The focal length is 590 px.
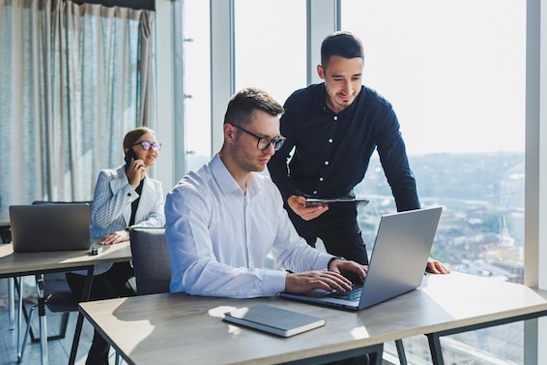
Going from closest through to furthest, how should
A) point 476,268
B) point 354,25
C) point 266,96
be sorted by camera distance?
point 266,96
point 476,268
point 354,25

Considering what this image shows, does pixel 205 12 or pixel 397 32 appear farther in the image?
pixel 205 12

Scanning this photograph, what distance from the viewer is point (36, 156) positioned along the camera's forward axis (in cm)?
514

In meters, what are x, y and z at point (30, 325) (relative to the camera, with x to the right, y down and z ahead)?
(-1.66, 0.98, 4.03)

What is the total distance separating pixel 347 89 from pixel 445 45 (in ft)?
1.90

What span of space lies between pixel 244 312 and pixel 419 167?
1.52 meters

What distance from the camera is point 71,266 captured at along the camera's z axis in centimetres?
259

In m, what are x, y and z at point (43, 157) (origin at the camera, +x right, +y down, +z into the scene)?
(-2.03, -0.22, 5.20)

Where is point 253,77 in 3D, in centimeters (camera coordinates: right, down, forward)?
(-14, -74, 419)

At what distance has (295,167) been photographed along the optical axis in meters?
2.79

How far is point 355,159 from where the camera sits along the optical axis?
8.54 feet

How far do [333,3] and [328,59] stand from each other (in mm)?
1076

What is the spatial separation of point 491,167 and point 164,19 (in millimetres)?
4075

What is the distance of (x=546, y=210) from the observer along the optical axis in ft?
6.78

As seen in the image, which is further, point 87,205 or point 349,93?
point 87,205

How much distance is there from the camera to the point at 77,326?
7.48 ft

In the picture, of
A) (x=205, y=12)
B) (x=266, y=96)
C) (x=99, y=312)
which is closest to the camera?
(x=99, y=312)

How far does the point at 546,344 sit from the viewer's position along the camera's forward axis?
83.6 inches

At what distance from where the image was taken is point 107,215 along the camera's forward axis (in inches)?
135

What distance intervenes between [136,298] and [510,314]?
42.2 inches

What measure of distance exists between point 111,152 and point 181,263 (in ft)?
12.7

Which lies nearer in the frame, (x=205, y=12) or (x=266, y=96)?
(x=266, y=96)

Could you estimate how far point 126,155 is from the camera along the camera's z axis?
3606 mm
